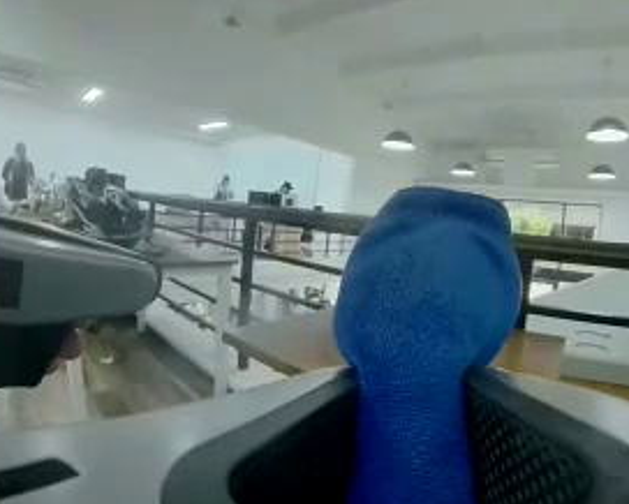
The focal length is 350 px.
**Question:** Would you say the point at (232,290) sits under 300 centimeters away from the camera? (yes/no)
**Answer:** yes

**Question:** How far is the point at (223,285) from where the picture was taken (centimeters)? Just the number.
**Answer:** 177.2

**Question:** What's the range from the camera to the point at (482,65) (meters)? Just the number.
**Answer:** 3.934

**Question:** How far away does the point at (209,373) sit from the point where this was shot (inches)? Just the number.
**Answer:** 77.8

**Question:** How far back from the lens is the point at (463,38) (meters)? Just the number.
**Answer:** 3.556

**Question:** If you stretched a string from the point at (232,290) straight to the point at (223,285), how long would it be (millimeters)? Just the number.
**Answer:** 186

